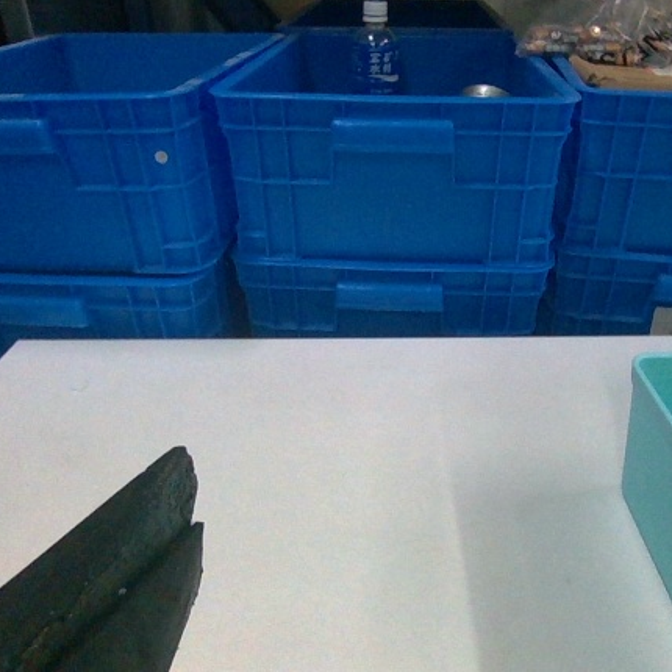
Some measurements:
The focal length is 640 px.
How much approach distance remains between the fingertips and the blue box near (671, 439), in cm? 17.6
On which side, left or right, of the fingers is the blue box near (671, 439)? right
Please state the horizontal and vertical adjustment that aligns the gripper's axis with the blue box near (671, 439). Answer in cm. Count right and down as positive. [13.2, 15.5]
